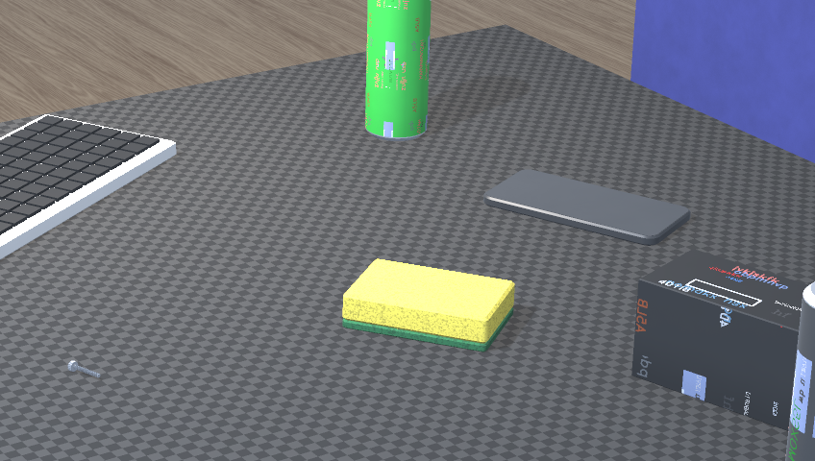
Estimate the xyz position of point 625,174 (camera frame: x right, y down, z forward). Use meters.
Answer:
(0.180, -0.046, 1.897)

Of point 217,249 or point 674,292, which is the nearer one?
point 674,292

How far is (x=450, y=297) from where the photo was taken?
1.602 meters

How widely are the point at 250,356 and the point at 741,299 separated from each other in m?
0.335

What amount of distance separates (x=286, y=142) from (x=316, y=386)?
0.453 m

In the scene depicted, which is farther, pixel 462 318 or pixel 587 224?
pixel 587 224

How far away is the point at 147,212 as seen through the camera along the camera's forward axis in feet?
5.886

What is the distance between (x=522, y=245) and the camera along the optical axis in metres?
1.755

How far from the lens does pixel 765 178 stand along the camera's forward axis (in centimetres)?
189.8

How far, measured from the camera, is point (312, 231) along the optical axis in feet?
5.801

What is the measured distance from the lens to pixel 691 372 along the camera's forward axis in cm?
152.3

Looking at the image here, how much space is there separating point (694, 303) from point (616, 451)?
0.118 m

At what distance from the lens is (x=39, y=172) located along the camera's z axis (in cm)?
182.0

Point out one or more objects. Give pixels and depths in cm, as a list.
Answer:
- sponge (429,304): 159.0 cm

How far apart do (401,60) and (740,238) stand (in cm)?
33.4

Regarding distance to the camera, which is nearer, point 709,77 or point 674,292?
point 674,292

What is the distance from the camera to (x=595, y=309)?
165.2 cm

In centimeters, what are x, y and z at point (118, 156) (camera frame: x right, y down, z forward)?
(-23.4, -6.0, 185.7)
